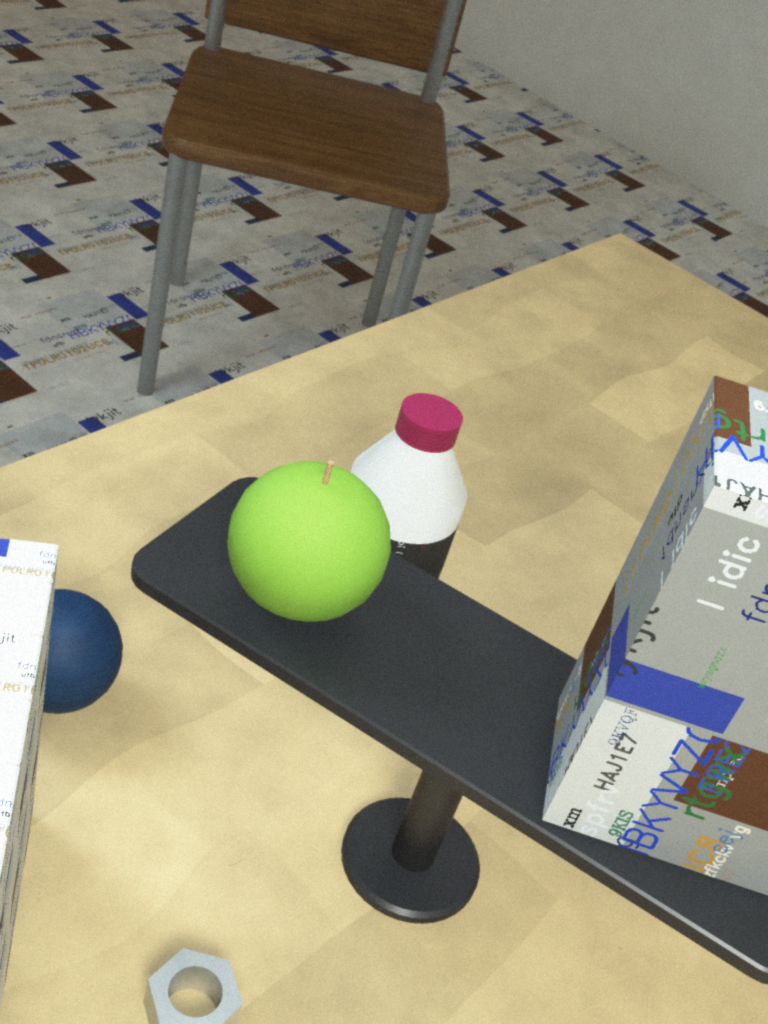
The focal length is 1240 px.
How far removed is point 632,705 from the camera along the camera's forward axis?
1.316 ft

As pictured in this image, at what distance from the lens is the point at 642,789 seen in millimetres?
422

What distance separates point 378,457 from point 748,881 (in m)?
0.257

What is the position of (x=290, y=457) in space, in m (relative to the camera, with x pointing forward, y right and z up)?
(0.768, -0.058, 0.034)

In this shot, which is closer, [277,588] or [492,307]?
[277,588]

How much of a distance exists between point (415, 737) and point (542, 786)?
0.050 metres

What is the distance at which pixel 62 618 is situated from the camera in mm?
545

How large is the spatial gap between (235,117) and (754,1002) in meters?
1.642

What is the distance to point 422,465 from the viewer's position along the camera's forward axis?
58.4 centimetres

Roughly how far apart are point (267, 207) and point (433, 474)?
225.7 cm

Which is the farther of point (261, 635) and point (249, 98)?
point (249, 98)

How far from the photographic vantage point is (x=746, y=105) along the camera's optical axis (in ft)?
10.739

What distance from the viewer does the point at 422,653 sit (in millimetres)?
493

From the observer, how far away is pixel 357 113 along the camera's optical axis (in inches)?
80.29

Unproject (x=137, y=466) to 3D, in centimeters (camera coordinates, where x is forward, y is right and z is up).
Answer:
(72.6, -14.5, 2.7)

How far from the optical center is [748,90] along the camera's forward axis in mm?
3257

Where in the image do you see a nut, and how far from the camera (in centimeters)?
(194, 977), 48.2 centimeters

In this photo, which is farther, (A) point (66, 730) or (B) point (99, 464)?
(B) point (99, 464)
